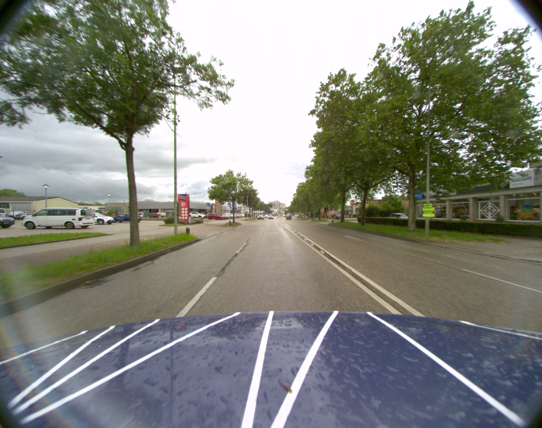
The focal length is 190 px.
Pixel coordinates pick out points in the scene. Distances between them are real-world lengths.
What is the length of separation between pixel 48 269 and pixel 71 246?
5801 mm

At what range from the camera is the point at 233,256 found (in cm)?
780

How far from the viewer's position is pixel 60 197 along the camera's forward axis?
70.4m

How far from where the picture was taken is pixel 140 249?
7.81 m

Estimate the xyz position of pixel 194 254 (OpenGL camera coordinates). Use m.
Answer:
(-3.50, -1.71, -8.56)

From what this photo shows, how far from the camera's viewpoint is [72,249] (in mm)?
8919

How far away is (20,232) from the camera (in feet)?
48.5

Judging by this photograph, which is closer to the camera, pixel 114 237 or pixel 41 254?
pixel 41 254

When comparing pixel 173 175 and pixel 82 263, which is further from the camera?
pixel 173 175

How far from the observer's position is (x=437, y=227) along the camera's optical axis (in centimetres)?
1715

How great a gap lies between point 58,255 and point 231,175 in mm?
22725

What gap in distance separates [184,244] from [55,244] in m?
6.50

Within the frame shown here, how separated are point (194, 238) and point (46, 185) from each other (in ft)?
72.9

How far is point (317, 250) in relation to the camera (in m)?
8.71

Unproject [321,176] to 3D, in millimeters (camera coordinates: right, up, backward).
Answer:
(5236, 4239, -20304)

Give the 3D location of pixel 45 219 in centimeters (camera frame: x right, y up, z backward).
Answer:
(-2060, -32, -1732)

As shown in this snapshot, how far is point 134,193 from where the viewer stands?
25.4 ft

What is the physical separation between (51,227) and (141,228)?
277 inches

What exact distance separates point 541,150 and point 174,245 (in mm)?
20168

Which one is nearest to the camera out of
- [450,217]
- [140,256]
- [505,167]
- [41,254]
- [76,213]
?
[140,256]

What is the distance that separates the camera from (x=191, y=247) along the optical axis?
10542mm

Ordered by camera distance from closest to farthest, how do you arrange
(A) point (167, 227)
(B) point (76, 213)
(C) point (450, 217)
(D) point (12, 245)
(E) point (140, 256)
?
(E) point (140, 256) → (D) point (12, 245) → (B) point (76, 213) → (A) point (167, 227) → (C) point (450, 217)

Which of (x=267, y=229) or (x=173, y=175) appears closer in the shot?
(x=173, y=175)
